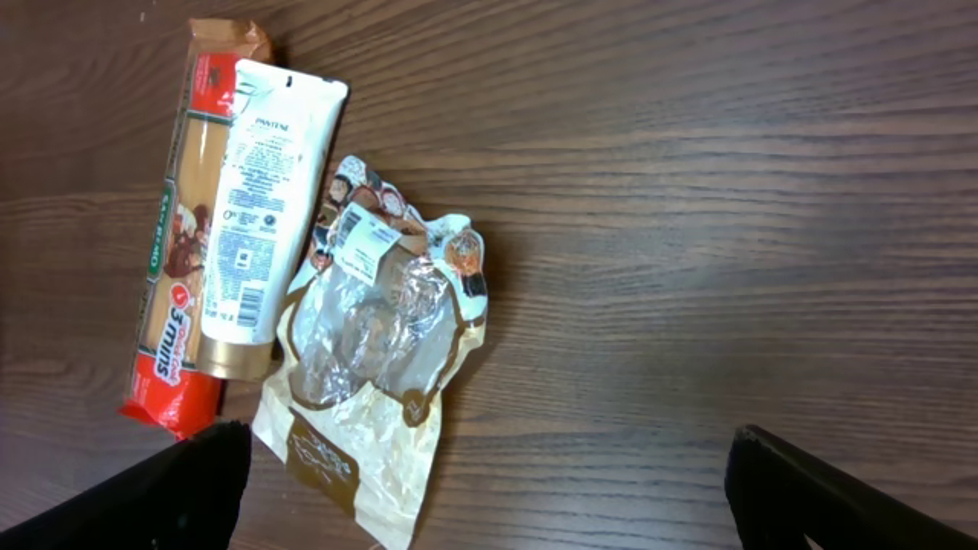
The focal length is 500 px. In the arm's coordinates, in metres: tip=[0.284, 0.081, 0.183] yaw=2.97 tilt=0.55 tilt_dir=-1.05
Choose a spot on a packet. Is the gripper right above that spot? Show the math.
Packet: at (382, 323)
Spot straight below the gripper: (613, 331)
Error right in the picture ≈ -0.130 m
Error up in the picture ≈ 0.002 m
Picture right, in the arm's axes = (cos(yaw), sin(yaw)) = (cos(2.97), sin(2.97)) = (-0.985, 0.171)
Picture up, in the arm's axes = (-sin(yaw), cos(yaw)) = (-0.171, -0.985)
Move = error right × picture right + error up × picture up = -0.130 × (-0.985, 0.171) + 0.002 × (-0.171, -0.985) = (0.128, -0.024) m
Target = tip + move = (0.284, 0.081) + (0.128, -0.024) = (0.412, 0.057) m
Length of the move = √(0.128² + (-0.024)²) = 0.130 m
Lined up (within 0.02 m)? 0.130 ≥ 0.02, so no
